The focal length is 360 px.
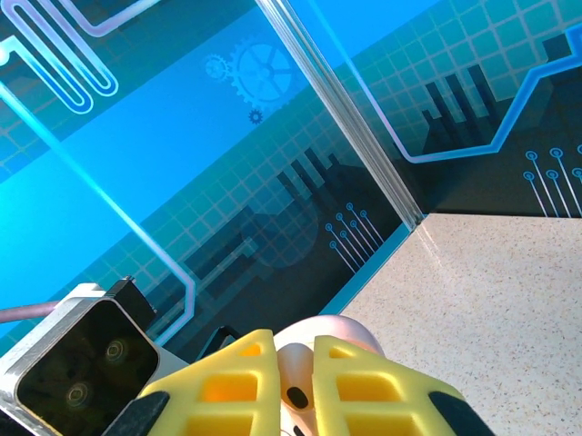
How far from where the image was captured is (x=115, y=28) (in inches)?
24.87

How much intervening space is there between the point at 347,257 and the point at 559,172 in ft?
1.48

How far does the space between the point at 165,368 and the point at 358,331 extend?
98 millimetres

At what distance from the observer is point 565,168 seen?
53.7 centimetres

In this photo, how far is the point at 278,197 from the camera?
2.554 ft

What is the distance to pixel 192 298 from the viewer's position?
71.3cm

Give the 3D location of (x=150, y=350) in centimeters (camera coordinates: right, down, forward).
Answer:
(-5.9, 5.4, 14.8)

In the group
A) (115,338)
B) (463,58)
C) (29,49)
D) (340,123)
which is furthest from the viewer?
(340,123)

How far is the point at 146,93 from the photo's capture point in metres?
0.66

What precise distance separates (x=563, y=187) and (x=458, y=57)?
0.871 feet

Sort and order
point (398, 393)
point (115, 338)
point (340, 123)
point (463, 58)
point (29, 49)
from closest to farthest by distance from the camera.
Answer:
1. point (398, 393)
2. point (115, 338)
3. point (463, 58)
4. point (29, 49)
5. point (340, 123)

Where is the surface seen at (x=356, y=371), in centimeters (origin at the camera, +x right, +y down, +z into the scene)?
(1.3, 3.0, 7.0)

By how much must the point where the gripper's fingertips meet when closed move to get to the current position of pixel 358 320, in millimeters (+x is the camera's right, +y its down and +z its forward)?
(131, 162, 616)

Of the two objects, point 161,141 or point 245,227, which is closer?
point 161,141

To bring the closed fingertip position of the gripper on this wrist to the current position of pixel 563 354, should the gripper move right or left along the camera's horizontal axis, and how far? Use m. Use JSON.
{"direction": "right", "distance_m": 0.326}

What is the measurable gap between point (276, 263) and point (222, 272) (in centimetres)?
12.2

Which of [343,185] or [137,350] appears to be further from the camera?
[343,185]

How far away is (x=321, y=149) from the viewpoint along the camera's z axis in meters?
0.81

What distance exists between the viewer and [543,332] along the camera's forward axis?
0.46m

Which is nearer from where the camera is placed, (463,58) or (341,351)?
(341,351)

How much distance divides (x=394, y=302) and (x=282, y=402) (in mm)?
635

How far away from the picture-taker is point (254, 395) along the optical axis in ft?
0.23

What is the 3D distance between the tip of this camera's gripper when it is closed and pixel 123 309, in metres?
0.08

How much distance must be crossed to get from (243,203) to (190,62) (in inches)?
11.55

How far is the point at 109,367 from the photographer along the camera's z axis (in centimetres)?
13.2

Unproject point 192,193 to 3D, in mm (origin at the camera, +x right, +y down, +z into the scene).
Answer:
(-197, -57, 703)

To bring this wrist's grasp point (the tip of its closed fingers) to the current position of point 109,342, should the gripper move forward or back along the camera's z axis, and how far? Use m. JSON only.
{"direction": "forward", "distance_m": 0.040}
